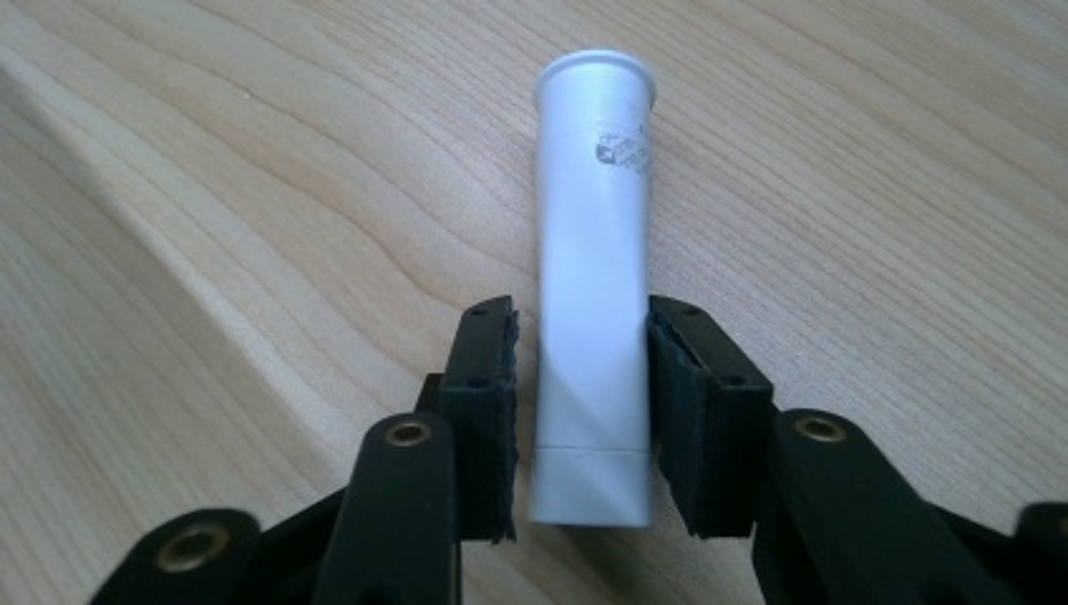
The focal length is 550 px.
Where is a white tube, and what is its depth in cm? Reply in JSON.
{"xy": [595, 94], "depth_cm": 10.5}
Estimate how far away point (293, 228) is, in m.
0.12
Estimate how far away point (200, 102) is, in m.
0.14
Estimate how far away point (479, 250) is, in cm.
12.0
